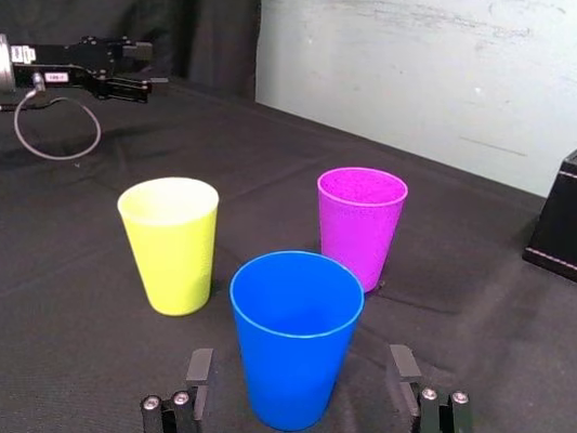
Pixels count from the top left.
Estimate the distance between the camera and the spot at <423, 315>. (in cm)
roughly 31.2 cm
Can you estimate how far the blue cup @ <296, 322> is from the spot at <194, 315>? (in cm)
roughly 8.8 cm
Are the camera and the spot at <194, 315> separated by more than 70 cm? Reply YES or NO.
NO
If you stretched a string from the spot at <559, 133> straight to the spot at <90, 143>, how long would it be? (in cm)
roughly 69.9 cm
How far back from the lens is the spot at <9, 294>? (in cm)
roughly 30.4 cm
Please compute the straight-line distance between the spot at <423, 315> and the spot at <13, 324>. (in cm)
roughly 28.7 cm
